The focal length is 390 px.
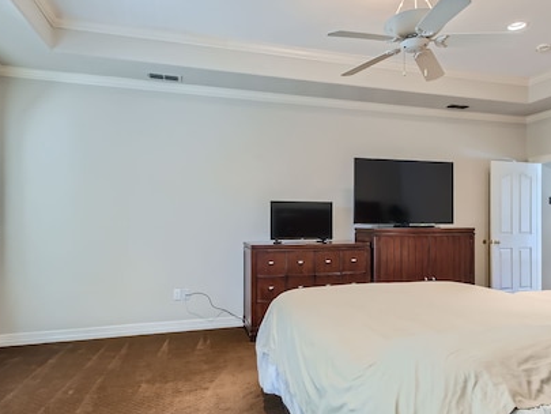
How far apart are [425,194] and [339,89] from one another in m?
1.66

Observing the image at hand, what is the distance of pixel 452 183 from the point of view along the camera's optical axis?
15.7 ft

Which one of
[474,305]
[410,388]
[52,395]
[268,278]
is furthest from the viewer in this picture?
[268,278]

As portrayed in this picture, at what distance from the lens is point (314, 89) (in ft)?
14.2

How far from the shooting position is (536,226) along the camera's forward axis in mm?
5071

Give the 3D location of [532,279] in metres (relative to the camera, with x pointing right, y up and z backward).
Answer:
(3.48, -0.98, -5.03)

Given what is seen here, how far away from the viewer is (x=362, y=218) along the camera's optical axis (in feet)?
14.9

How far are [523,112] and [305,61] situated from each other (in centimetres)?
320

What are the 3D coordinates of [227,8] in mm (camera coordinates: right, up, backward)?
(-372, 1602, -3256)

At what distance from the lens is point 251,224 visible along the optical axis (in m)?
4.54

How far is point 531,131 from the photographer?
530 centimetres

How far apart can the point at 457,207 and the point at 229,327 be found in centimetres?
334

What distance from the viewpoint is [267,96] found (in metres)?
4.54

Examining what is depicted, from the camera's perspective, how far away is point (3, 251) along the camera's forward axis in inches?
159

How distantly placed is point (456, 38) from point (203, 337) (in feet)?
11.5

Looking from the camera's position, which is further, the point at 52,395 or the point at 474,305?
the point at 52,395

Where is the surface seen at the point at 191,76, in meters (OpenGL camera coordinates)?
(-0.84, 1.32, -4.10)

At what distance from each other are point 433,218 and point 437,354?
3860 mm

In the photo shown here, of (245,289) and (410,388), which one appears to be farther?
(245,289)

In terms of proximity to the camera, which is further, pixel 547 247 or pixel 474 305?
pixel 547 247

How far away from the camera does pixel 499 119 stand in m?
5.23

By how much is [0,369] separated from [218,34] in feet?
11.2

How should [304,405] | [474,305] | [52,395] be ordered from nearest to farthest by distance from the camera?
[304,405] → [474,305] → [52,395]
